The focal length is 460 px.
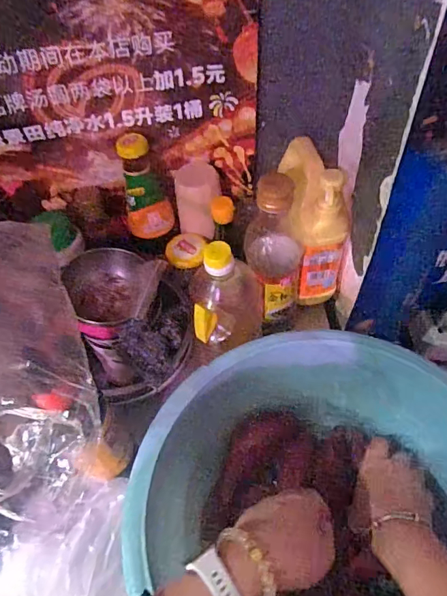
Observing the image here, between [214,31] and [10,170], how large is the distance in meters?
0.30

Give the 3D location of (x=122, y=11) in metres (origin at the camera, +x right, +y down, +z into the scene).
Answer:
(-0.102, -0.289, 0.463)

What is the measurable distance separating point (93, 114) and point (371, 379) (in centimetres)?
45.9

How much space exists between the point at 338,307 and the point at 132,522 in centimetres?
42.6

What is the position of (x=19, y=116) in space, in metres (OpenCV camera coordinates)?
(-0.234, -0.208, 0.526)

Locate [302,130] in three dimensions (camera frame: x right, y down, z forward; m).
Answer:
(0.106, -0.223, 0.610)

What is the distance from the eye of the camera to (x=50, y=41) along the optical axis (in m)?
0.47

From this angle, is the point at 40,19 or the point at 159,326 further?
the point at 159,326

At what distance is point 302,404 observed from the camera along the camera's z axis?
567 millimetres

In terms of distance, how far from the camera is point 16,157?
57.1 centimetres

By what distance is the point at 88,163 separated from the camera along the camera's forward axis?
0.60m

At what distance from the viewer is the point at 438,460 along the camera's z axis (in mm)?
519

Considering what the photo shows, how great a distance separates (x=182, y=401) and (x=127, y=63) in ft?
1.23

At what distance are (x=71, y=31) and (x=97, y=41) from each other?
2.7 cm

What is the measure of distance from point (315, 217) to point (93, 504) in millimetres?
423

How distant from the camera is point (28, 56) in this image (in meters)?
0.48

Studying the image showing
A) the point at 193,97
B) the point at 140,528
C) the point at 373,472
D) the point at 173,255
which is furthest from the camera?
the point at 173,255

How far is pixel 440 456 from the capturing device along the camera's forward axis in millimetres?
515

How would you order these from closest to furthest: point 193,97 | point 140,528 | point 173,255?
1. point 140,528
2. point 193,97
3. point 173,255

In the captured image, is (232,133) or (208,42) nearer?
(208,42)

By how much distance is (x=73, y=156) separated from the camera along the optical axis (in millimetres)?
585

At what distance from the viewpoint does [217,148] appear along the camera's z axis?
61.6cm

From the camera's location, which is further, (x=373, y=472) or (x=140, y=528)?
(x=373, y=472)
